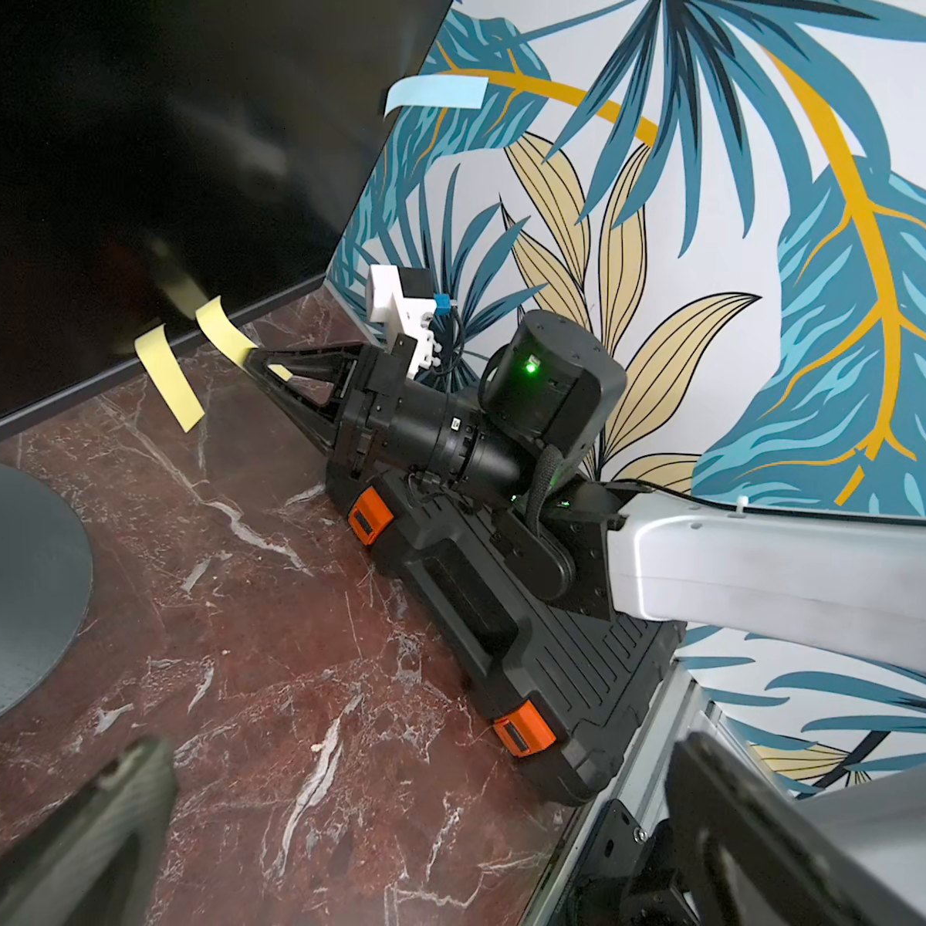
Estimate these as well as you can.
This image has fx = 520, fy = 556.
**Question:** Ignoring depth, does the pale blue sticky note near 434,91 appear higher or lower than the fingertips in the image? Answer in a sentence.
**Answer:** In the image, the pale blue sticky note near 434,91 appears higher than the fingertips.

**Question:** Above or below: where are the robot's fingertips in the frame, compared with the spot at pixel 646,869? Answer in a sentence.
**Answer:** The robot's fingertips appear above the spot at pixel 646,869 in the frame.

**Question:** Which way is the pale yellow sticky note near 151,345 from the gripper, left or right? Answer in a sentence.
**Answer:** To reach the pale yellow sticky note near 151,345, the hand has to go left.

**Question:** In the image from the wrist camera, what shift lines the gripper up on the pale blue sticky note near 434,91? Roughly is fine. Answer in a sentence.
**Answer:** Getting the TCP in line with the pale blue sticky note near 434,91 takes 0.01 m to the right and 0.14 m up.

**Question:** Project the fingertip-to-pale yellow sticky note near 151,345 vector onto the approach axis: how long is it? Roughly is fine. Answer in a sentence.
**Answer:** The axial distance from the jaws to the pale yellow sticky note near 151,345 is 0.24 m.

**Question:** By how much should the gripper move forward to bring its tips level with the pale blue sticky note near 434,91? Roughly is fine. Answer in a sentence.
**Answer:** Along the tool axis, the pale blue sticky note near 434,91 sits beyond the tool tip by 0.34 m.

